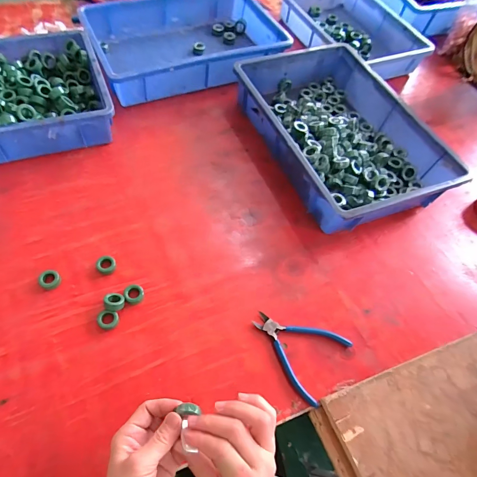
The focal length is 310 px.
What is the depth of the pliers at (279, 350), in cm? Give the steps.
Edges: (259, 311), (316, 407)
True size parallel to the image plane ≈ 17.0 cm
Size in the image = √((316 - 259)² + (407 - 311)²) = 112 px
Distance from the camera = focal length · true size / size in the image = 310 · 17.0 / 112 = 47.1 cm
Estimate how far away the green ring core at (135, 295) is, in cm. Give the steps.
Edges: (123, 293), (144, 293)
True size parallel to the image plane ≈ 3.4 cm
Size in the image = 144 - 123 = 21 px
Distance from the camera = focal length · true size / size in the image = 310 · 3.4 / 21 = 50.2 cm
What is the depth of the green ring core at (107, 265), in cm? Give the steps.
Edges: (95, 265), (116, 265)
True size parallel to the image plane ≈ 3.5 cm
Size in the image = 116 - 95 = 21 px
Distance from the camera = focal length · true size / size in the image = 310 · 3.5 / 21 = 51.7 cm
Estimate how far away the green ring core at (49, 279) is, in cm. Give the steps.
Edges: (38, 280), (61, 280)
True size parallel to the image plane ≈ 3.7 cm
Size in the image = 61 - 38 = 23 px
Distance from the camera = focal length · true size / size in the image = 310 · 3.7 / 23 = 49.9 cm
